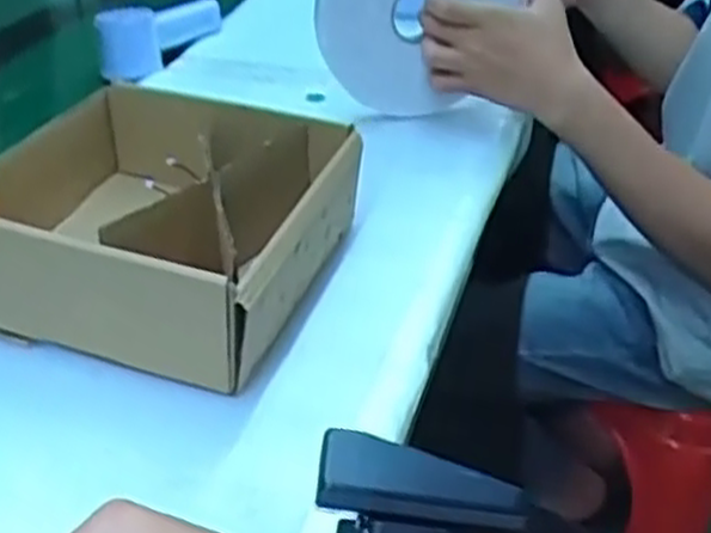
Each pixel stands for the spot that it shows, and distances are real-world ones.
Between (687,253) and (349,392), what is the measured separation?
38.4 cm

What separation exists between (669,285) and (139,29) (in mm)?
550

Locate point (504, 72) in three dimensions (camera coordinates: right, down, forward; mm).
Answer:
(115, -149, 699)

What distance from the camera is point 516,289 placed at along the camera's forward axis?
951 mm

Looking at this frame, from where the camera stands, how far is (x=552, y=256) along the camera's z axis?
1.077 m

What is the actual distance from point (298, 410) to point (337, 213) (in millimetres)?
142

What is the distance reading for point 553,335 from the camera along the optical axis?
0.891 metres

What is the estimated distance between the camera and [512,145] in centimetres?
72.6

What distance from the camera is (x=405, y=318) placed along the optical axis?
53.5cm

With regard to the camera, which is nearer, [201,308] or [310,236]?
[201,308]

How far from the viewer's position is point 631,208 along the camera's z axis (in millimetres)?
736

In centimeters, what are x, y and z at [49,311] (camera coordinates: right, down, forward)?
(-16.3, 2.4, 47.8)

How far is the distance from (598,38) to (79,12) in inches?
50.46

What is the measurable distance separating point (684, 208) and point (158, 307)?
443mm

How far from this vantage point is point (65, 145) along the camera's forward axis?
0.585 m

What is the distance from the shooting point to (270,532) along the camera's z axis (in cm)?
41.9

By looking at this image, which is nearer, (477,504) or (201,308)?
(477,504)

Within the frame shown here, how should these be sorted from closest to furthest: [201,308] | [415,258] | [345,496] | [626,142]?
[345,496]
[201,308]
[415,258]
[626,142]

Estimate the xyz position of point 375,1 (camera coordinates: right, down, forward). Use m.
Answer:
(0.016, -0.205, 0.701)

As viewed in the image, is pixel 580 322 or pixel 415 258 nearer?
pixel 415 258

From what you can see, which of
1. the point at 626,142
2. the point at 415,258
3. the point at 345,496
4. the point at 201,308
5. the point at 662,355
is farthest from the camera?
the point at 662,355

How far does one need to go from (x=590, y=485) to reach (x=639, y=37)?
57.6 cm

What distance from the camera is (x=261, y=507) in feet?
1.398
